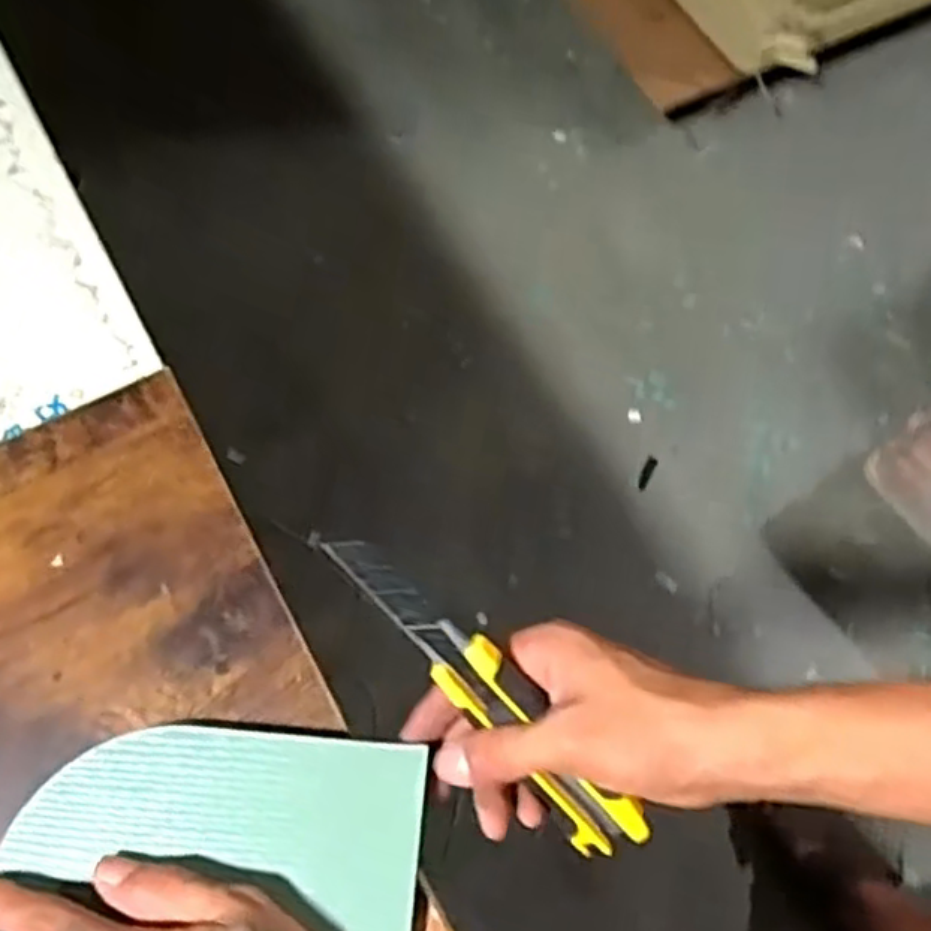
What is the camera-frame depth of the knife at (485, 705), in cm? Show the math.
Edge pixels: (358, 540), (619, 839)
Real size across the line of sight: about 17.0 cm
Apparent size = sqrt((619 - 358)^2 + (839 - 540)^2) = 397 px
Focal length: about 920 px
Depth = focal length * real size / apparent size = 920 * 17.0 / 397 = 39.4 cm
